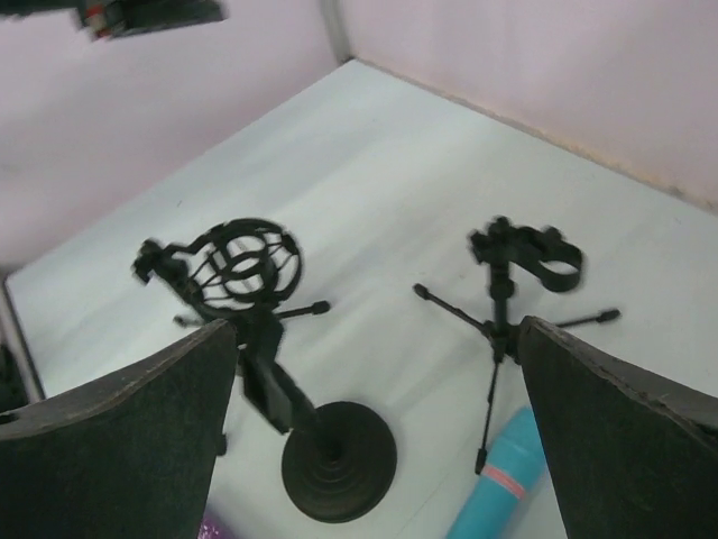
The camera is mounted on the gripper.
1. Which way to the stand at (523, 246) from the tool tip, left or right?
Right
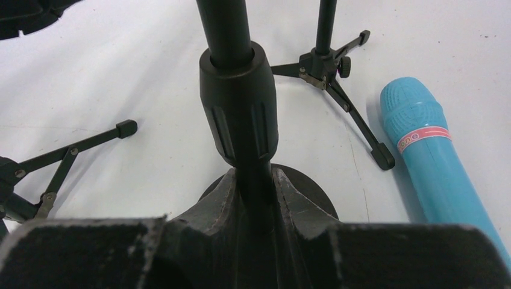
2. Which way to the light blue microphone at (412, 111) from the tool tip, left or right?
Right
